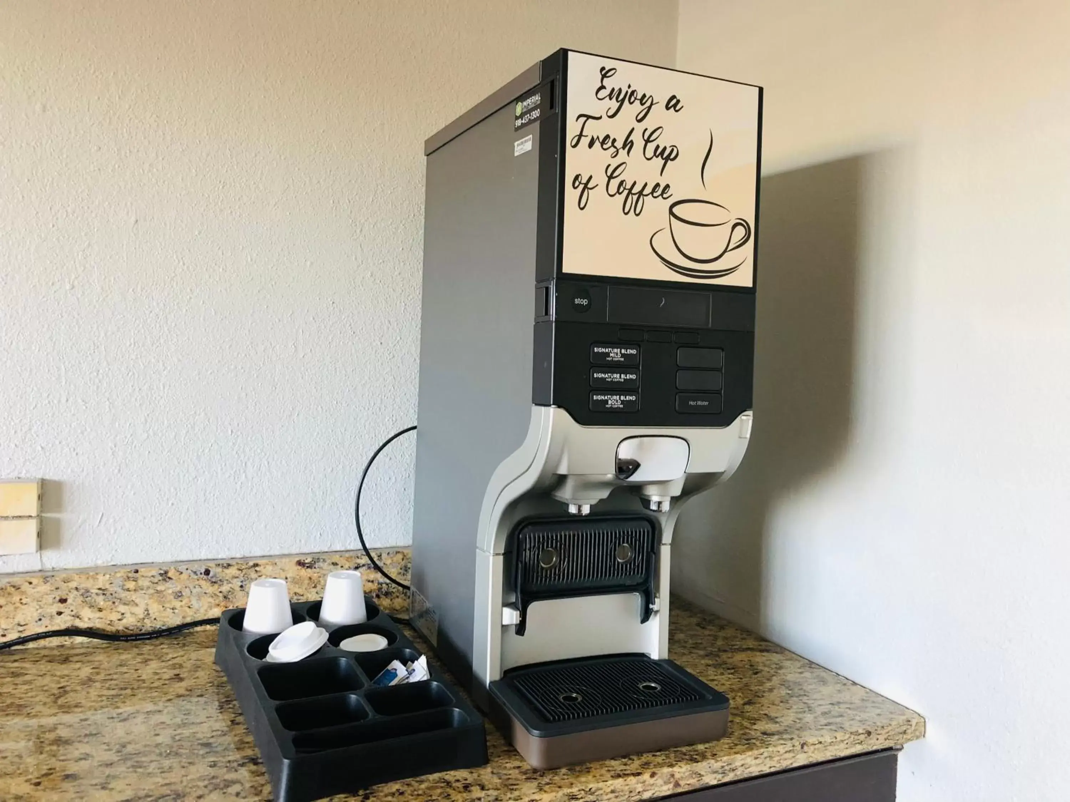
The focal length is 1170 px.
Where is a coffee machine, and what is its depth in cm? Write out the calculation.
Position in the image: (581, 392)
Endpoints: (549, 767), (608, 61)
Apparent size = √((608 - 549)² + (767 - 61)²) = 708 px
Real size ≈ 77.4 cm
Depth = focal length · real size / apparent size = 1170 · 77.4 / 708 = 127.9 cm
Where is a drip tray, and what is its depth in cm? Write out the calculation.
Position in the image: (604, 708)
Endpoints: (492, 712), (728, 706)
Apparent size = √((728 - 492)² + (712 - 706)²) = 236 px
Real size ≈ 25.2 cm
Depth = focal length · real size / apparent size = 1170 · 25.2 / 236 = 124.9 cm
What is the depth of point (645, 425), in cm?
124.3
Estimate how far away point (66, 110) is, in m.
1.504
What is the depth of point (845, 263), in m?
1.495
